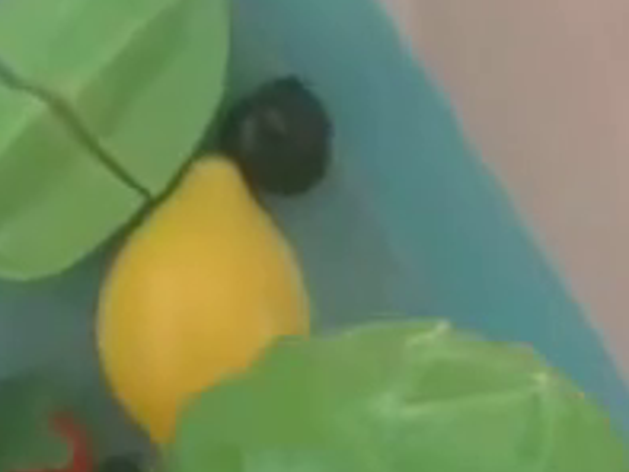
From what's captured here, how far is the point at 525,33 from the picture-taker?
0.805ft

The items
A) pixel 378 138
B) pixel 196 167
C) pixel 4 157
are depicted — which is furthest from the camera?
pixel 378 138

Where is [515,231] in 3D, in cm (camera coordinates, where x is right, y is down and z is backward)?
(4.6, -0.1, -24.0)

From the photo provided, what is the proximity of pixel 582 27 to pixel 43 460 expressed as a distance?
0.156m

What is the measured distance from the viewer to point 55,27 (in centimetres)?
19.8

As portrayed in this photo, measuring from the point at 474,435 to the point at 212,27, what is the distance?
137mm

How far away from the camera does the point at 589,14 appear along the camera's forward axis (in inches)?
9.74

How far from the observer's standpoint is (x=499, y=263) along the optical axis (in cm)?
23.9

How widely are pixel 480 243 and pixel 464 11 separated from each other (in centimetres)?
5.4

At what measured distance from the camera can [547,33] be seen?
0.246 m

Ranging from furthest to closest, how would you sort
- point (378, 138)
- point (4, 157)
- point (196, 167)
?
point (378, 138) → point (196, 167) → point (4, 157)

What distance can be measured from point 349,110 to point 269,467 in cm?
16.1

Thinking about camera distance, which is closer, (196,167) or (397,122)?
(196,167)

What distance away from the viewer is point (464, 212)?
0.239m

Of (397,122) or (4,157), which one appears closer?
(4,157)

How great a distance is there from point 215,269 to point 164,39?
0.145 ft

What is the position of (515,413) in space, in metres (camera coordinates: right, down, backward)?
(0.017, 0.015, -0.087)

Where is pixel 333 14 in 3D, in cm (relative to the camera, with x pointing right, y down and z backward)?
(0.4, -5.0, -24.1)

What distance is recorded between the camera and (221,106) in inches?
9.06

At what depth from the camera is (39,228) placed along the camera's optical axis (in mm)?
194

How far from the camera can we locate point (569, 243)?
241 mm

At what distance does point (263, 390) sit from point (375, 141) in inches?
5.97

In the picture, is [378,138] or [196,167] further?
[378,138]
